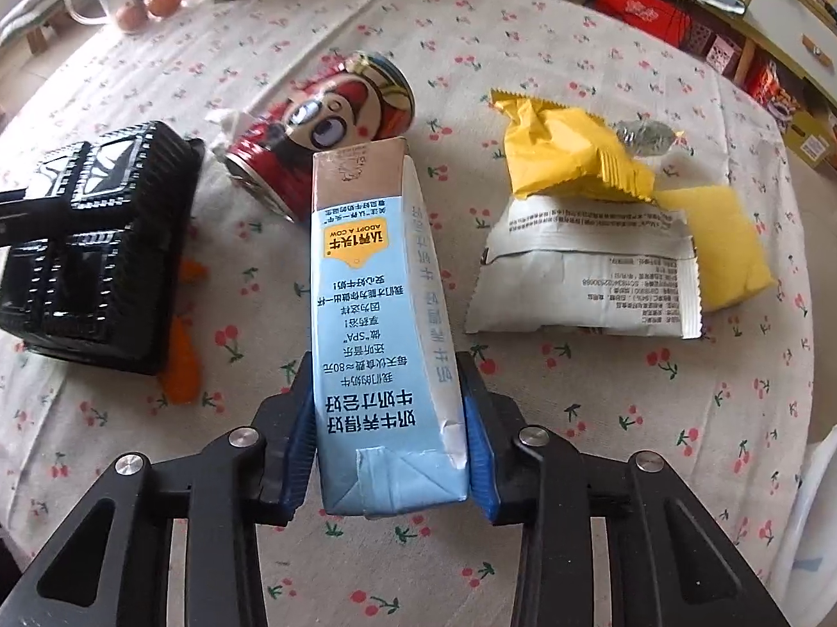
If every pixel's x is replaced by image width minus x, does the yellow pack at (x=720, y=248) then sit to the right or left of the white wrapper at (x=586, y=280)? Format: JSON
Answer:
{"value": "left"}
Taking the top-left corner as the origin, which would have the maximum y pixel coordinate, the red drink can at (x=323, y=133) or the white wrapper at (x=586, y=280)? Format: JSON
Answer:
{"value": "the white wrapper"}
To increase the gap between the red drink can at (x=323, y=133) and the white wrapper at (x=586, y=280) by moving only the red drink can at (x=323, y=133), do I sweep it right or left in the image? Format: JSON
Answer:
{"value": "left"}
If the foil scrap at (x=646, y=136) slid into the red drink can at (x=323, y=133), which way would the red drink can at (x=323, y=133) get knocked from the camera's view, right or left? Format: JSON
Answer:
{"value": "left"}
Is the yellow pack at (x=720, y=248) neither left of the centre nor in the exact middle of the photo? Format: JSON
Answer:
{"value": "yes"}
